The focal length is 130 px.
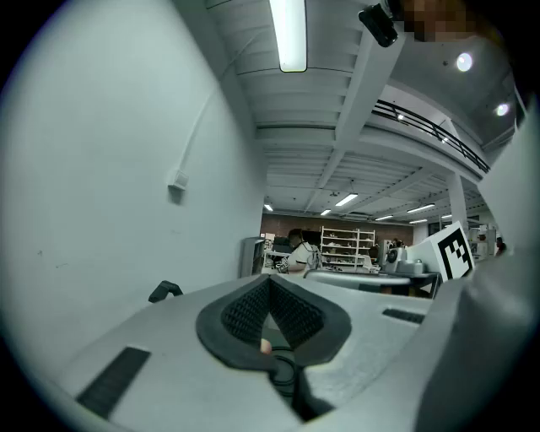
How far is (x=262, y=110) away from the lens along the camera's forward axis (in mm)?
1285

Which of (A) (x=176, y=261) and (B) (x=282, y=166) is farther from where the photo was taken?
(B) (x=282, y=166)

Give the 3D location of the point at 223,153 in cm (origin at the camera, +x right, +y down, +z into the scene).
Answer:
(-37.5, -49.2, 95.1)

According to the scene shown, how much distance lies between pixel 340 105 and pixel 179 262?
78.66 inches

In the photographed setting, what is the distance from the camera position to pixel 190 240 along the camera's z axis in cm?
69.7

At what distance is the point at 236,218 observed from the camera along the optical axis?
1.318 m

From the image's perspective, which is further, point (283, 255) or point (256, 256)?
point (283, 255)

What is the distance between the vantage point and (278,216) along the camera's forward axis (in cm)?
495.8

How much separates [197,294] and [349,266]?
596.9cm

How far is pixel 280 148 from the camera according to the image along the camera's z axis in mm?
2015

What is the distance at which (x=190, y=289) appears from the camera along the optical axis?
0.680 meters

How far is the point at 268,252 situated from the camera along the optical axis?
3.698 meters

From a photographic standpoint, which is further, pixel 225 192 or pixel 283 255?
pixel 283 255

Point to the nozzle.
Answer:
(165, 290)

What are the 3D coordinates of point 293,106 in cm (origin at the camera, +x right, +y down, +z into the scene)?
(27.3, -122.3, 118.3)

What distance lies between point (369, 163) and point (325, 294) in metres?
2.719

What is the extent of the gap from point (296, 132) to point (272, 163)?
1.052 metres

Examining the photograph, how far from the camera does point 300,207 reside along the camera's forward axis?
16.234ft
